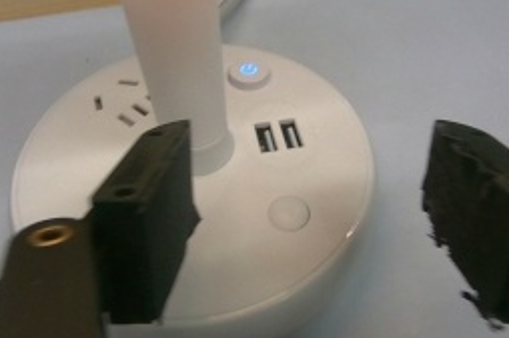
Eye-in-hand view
For this image, determine the depth of the round button at column 289, row 213.
1. 9 in
2. 3 in
3. 5 in
4. 2 in
3
What's the distance from my viewpoint to the lamp at column 283, row 163, in inches? No need to be exact.
5 in
